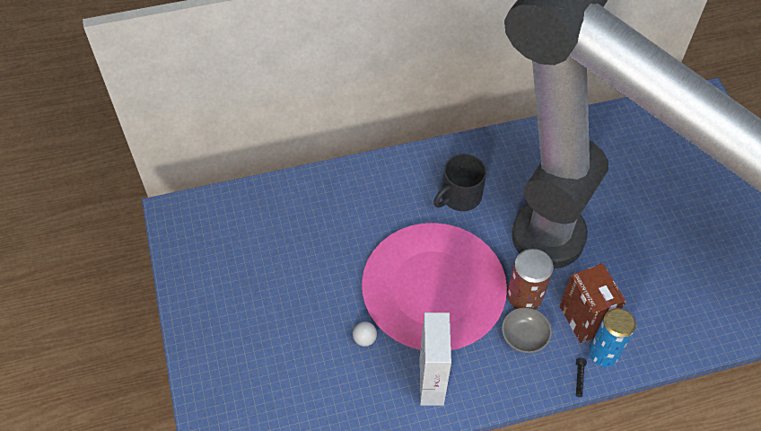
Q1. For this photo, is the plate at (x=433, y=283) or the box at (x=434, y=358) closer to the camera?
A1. The box is nearer.

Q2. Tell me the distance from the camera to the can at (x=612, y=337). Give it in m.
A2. Close to 1.52m.

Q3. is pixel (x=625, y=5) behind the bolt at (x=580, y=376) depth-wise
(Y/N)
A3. Y

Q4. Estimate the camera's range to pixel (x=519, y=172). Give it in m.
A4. It's about 1.84m away.

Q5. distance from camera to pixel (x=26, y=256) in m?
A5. Around 2.61m.

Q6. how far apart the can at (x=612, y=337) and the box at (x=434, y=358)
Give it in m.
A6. 0.31m

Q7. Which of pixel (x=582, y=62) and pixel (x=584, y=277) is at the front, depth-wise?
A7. Pixel (x=582, y=62).

